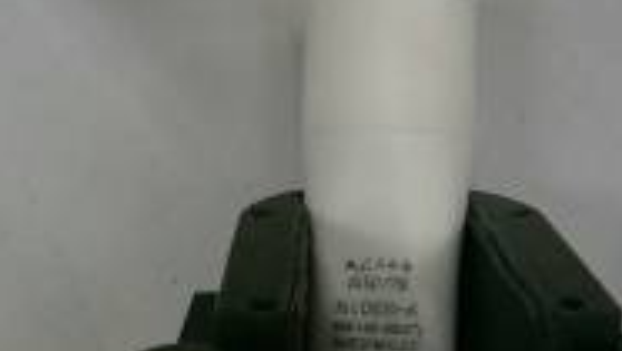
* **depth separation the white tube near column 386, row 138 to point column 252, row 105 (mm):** 41
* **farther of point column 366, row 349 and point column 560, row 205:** point column 560, row 205
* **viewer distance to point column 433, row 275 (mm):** 77
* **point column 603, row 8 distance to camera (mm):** 114
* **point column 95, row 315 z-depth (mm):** 116
